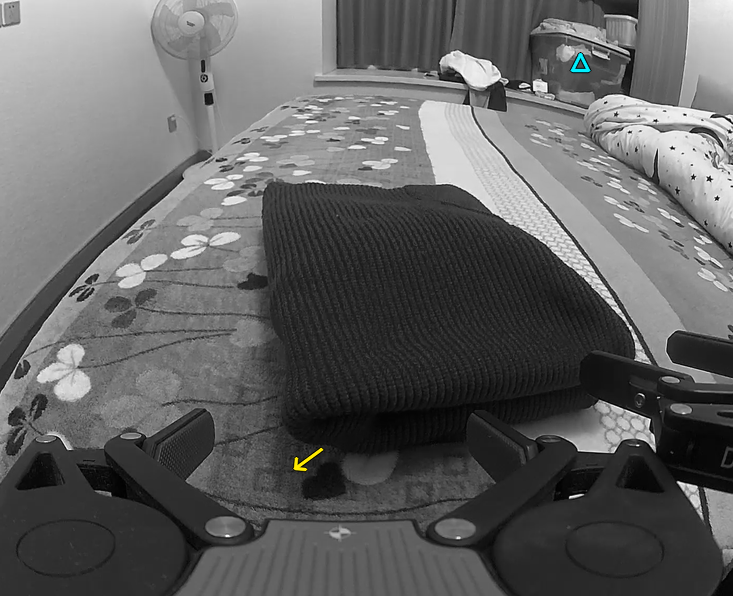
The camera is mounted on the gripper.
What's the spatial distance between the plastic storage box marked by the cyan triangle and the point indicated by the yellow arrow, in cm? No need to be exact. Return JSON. {"value_cm": 249}
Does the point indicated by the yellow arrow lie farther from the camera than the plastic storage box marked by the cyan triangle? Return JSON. {"value": false}
